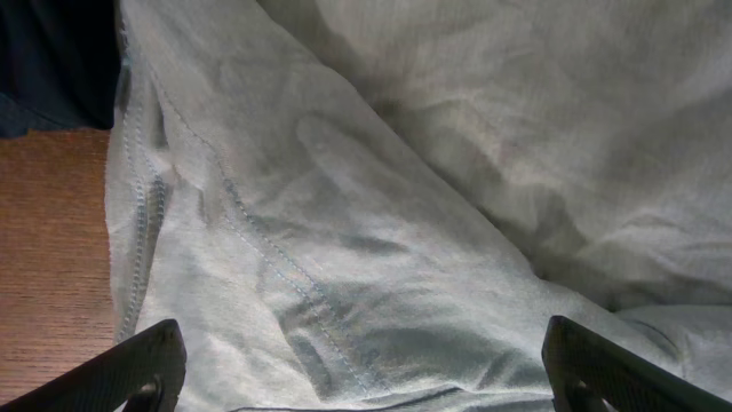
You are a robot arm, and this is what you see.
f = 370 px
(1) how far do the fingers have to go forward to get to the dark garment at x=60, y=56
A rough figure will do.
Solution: Roughly 4 cm.
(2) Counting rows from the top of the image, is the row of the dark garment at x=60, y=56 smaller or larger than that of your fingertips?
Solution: Smaller.
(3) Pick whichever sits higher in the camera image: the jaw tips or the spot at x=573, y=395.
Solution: The jaw tips.
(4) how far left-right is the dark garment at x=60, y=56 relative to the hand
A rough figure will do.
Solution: 8 cm left.
